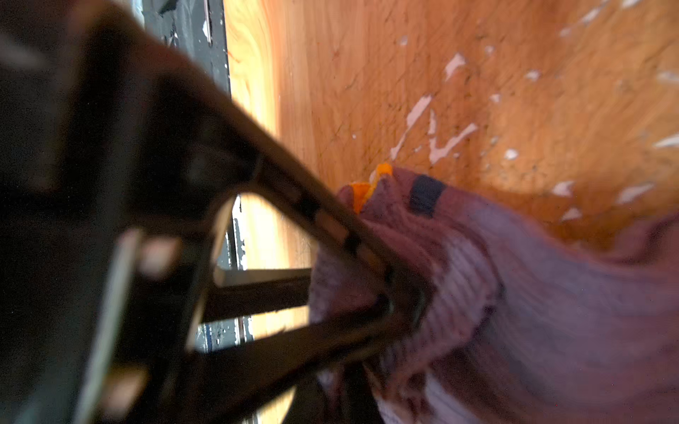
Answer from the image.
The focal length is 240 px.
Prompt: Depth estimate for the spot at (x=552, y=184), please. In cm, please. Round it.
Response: 7 centimeters.

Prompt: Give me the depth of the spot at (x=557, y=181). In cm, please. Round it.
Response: 6 centimeters.

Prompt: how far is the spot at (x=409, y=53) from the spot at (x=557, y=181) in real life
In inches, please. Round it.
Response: 2 inches.

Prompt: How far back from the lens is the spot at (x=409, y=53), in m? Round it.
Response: 0.08 meters.

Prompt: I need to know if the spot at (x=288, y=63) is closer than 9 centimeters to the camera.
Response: No.

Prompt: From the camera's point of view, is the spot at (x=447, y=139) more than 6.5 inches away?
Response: No.

